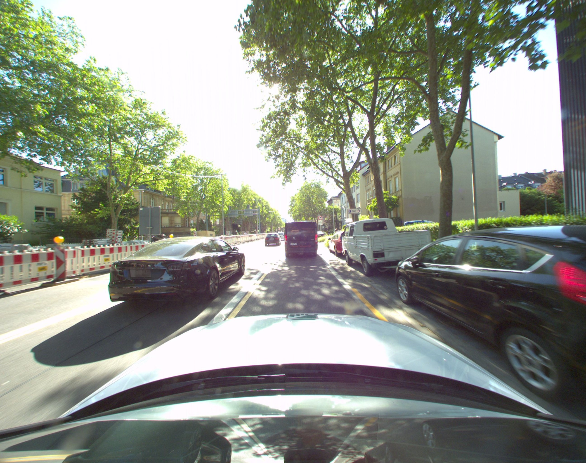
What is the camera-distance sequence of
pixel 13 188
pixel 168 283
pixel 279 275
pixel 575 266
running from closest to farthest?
pixel 575 266 < pixel 168 283 < pixel 279 275 < pixel 13 188

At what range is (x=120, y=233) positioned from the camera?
25785 mm

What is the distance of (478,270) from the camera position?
2522 mm

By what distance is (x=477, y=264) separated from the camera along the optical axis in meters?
2.88

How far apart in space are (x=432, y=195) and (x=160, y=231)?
30087 millimetres

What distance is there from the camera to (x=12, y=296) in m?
5.52

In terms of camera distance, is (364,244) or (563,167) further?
(563,167)

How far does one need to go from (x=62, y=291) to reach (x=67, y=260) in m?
1.89

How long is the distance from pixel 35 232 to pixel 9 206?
333 cm

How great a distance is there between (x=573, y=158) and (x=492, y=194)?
22838 millimetres

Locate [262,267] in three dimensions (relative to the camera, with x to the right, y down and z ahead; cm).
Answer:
(-149, 158, 931)

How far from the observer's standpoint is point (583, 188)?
9.28 metres

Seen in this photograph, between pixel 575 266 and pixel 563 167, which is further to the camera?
pixel 563 167

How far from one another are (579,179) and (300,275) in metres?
12.6

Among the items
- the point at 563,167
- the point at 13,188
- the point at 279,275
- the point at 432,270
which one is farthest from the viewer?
the point at 13,188

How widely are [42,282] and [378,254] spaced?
34.6ft

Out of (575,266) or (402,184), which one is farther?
(402,184)

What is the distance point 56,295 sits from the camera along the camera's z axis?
557 centimetres

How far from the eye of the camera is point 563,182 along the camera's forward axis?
9947 mm

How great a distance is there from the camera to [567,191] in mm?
9846

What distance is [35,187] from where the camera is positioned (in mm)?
24593

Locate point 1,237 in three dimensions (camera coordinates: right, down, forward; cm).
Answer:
(-2506, 63, 1858)

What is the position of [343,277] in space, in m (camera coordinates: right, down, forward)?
(1.54, 1.52, 7.18)
